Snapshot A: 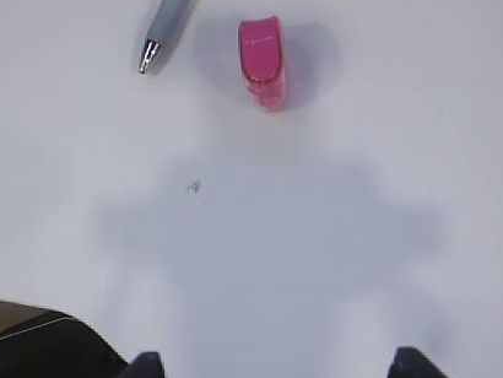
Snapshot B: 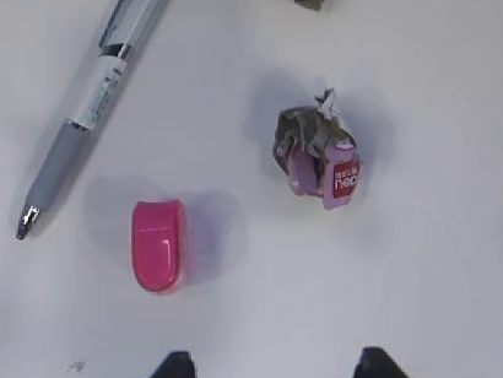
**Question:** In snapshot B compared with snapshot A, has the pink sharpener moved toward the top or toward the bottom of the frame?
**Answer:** Toward the bottom

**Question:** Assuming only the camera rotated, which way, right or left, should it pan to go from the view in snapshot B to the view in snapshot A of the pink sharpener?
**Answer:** Left

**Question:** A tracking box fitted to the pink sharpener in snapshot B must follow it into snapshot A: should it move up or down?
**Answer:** Up

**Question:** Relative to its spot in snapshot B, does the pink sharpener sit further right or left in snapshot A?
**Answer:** Right

